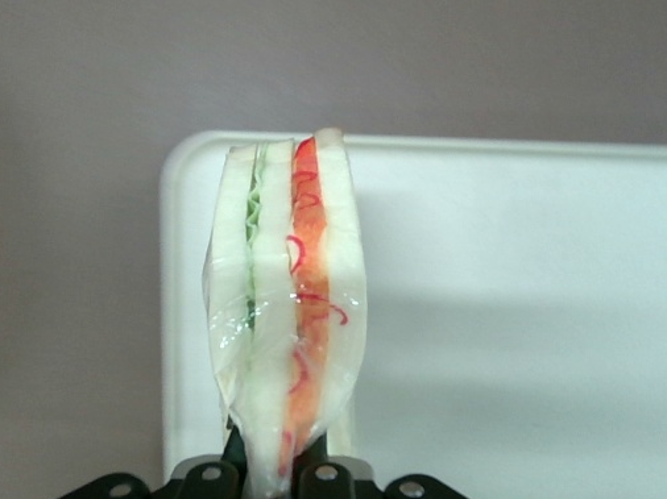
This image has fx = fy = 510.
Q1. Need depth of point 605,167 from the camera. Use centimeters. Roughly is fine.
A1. about 31 cm

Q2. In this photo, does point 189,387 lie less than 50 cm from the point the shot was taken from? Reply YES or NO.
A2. YES

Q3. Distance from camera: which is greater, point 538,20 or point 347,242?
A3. point 538,20

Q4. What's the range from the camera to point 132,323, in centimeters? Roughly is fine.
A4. about 32 cm

